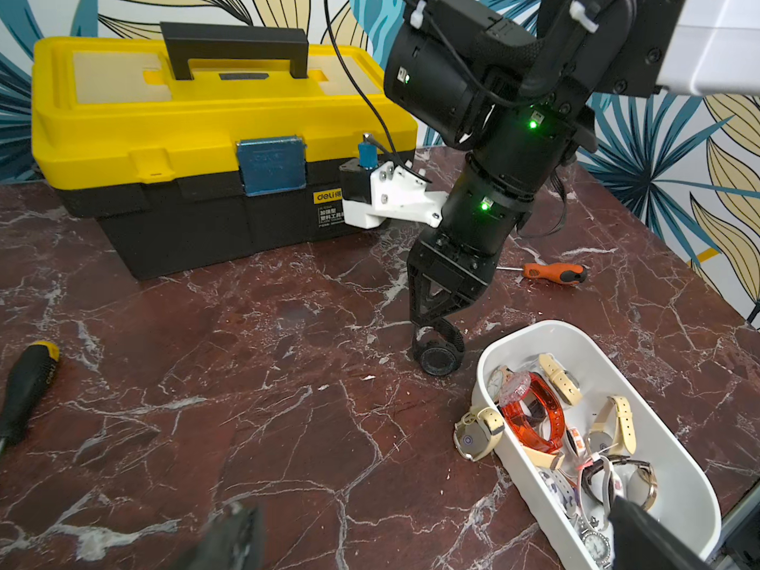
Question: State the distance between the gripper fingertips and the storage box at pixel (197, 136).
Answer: That's about 38 cm.

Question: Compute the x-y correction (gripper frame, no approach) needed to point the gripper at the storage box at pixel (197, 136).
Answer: In the gripper's frame, pointing the fingers straight at the storage box at pixel (197, 136) calls for a shift of 22 cm left and 7 cm up.

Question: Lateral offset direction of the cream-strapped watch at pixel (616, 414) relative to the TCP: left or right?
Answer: The cream-strapped watch at pixel (616, 414)? right.

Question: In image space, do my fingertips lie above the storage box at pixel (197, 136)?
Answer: No.

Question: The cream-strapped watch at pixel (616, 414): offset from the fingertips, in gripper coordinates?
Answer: It's 19 cm right, 18 cm down and 24 cm forward.

